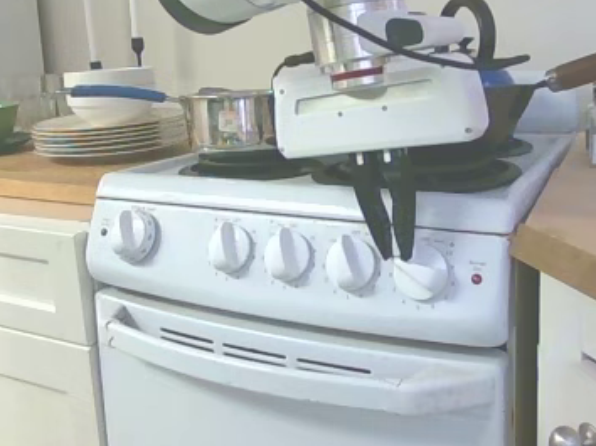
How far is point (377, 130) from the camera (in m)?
0.569
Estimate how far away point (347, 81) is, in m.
0.566
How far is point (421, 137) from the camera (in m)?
0.547
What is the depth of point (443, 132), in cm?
53.5
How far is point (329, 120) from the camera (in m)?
0.597
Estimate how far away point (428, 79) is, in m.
0.540
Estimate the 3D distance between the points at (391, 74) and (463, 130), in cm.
7.5
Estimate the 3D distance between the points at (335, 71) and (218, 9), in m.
0.115
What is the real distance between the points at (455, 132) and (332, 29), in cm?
13.0
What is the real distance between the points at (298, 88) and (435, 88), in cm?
13.3
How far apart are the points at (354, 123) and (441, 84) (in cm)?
8.9
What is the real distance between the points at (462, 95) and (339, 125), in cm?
12.0
